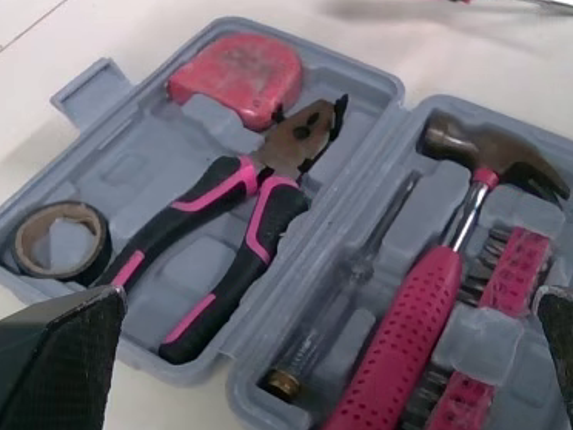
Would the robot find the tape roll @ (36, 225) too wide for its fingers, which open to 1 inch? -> Yes.
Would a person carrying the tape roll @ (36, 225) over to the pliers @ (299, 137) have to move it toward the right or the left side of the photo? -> Right.
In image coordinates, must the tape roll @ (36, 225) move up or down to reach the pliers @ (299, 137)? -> Up.
